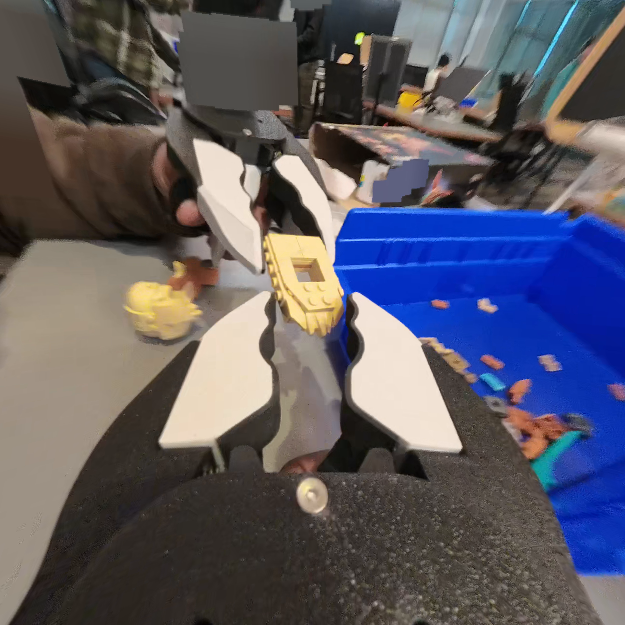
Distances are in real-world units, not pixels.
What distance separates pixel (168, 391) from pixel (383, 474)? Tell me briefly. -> Best guess: 0.06 m.
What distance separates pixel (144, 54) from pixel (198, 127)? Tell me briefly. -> Best guess: 1.51 m.
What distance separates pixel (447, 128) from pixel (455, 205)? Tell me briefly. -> Best guess: 2.04 m.
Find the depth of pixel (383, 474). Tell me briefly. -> About 0.05 m from the camera.
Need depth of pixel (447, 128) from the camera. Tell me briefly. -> 2.03 m.
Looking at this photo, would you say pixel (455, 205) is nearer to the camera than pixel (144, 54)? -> Yes.
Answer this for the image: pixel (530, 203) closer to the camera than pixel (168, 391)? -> No.
